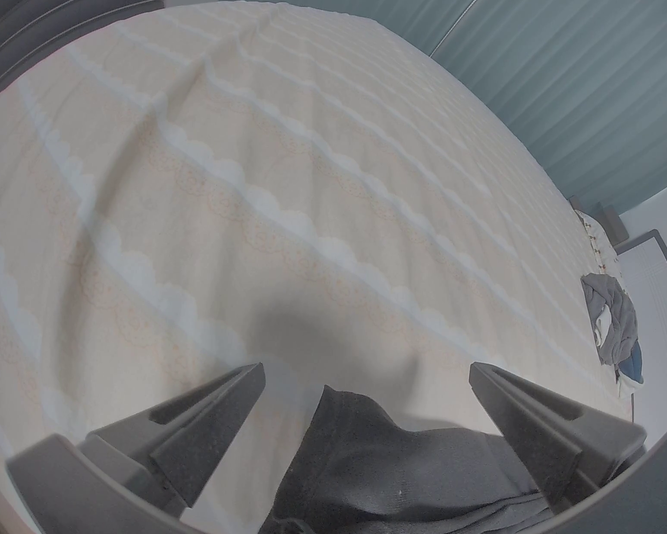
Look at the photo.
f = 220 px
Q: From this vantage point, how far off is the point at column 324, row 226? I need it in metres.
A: about 0.144 metres
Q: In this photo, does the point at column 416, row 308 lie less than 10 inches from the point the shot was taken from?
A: yes
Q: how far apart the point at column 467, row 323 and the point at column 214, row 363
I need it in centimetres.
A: about 17.5 centimetres
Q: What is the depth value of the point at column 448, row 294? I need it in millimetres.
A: about 163 millimetres
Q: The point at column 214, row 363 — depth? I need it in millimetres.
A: about 94 millimetres
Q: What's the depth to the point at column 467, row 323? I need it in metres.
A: about 0.158 metres
